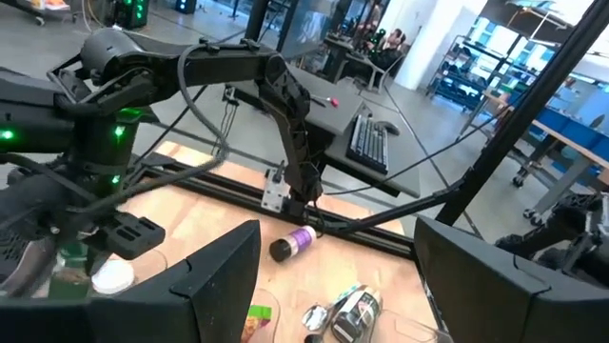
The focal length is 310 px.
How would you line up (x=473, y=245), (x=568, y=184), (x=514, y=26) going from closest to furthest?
(x=473, y=245) → (x=568, y=184) → (x=514, y=26)

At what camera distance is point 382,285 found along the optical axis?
2.313 feet

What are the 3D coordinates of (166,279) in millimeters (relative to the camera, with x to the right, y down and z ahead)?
(-29, 22, 64)

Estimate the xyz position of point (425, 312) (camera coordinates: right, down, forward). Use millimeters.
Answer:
(265, 307, 684)

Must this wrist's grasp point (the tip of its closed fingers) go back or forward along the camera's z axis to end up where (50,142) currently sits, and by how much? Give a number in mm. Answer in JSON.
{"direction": "forward", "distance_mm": 161}

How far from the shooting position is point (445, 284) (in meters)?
0.086

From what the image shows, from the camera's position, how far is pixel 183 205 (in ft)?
2.240

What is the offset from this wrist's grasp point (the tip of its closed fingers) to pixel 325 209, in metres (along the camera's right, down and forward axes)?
(0.042, 0.077, 0.748)

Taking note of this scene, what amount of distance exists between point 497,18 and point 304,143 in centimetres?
558.2

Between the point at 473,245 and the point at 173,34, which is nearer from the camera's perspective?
the point at 473,245

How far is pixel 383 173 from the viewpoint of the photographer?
1.021m

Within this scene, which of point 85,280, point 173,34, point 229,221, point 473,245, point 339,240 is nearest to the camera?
point 473,245

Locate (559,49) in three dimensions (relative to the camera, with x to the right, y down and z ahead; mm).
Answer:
(470, -233, 567)

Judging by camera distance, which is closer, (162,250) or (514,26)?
(162,250)

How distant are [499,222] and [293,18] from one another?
329.2 cm

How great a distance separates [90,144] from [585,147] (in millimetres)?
4145

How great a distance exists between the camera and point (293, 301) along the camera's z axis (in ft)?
1.909

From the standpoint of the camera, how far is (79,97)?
0.274m

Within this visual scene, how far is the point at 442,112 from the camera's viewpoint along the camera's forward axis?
535.6 centimetres

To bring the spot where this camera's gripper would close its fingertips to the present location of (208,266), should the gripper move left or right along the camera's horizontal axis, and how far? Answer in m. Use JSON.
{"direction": "left", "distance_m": 0.032}

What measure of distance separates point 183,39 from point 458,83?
14.443 ft

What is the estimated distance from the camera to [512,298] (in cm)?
6.1

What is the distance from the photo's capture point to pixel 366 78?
4.606 meters

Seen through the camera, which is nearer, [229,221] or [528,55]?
[229,221]

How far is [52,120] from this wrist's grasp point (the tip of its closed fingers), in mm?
288

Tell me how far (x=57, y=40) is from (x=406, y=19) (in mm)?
4745

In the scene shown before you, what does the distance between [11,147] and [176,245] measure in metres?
0.370
